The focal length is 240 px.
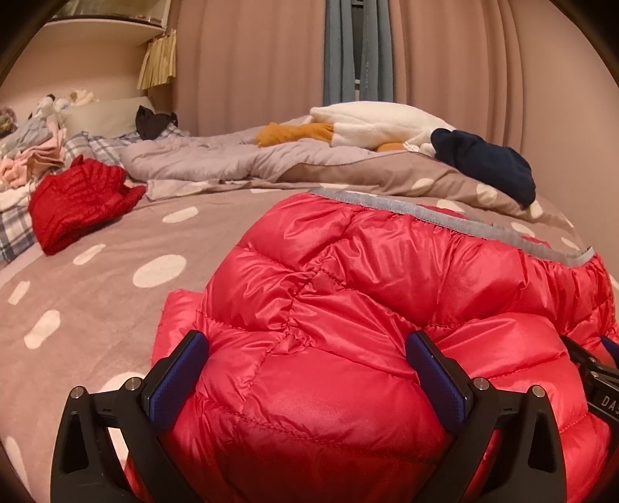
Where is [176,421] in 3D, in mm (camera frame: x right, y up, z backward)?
(-51, -60, -67)

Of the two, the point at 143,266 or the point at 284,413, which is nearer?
the point at 284,413

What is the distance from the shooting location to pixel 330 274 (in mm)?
122

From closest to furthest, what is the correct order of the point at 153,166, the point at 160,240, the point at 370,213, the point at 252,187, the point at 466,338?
the point at 466,338
the point at 370,213
the point at 160,240
the point at 252,187
the point at 153,166

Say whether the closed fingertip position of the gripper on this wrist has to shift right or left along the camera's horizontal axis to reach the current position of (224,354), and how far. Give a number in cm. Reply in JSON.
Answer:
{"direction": "left", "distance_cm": 3.8}

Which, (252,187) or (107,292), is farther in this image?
(252,187)

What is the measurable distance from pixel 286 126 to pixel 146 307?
0.707m

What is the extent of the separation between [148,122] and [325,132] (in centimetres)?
92.8

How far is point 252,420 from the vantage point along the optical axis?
0.072m

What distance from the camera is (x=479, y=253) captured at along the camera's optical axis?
110 millimetres

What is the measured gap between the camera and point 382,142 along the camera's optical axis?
59.1 centimetres

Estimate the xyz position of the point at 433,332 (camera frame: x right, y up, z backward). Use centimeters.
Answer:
(6.4, -3.5, -10.9)

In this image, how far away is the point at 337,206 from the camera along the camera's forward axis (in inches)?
5.58

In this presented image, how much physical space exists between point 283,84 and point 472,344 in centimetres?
139.0

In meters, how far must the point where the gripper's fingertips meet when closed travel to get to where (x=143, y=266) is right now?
0.231

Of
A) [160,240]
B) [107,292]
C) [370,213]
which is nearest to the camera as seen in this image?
[370,213]

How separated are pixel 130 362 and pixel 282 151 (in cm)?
50.4

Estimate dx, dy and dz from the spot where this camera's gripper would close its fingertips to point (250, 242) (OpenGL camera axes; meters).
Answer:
(-0.035, 0.049, -0.009)

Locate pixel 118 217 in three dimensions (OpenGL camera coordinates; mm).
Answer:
(-393, 99, -369)

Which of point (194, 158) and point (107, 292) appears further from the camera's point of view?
point (194, 158)

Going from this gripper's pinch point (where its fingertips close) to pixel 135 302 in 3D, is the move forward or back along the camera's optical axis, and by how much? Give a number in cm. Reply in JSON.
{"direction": "forward", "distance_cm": 5.8}

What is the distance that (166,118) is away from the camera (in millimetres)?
928

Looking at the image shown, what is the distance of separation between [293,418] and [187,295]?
0.103 metres

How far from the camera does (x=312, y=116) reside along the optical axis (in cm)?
62.8

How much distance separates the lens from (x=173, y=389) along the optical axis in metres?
0.068

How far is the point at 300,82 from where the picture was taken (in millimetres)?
1001

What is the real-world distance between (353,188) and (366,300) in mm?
387
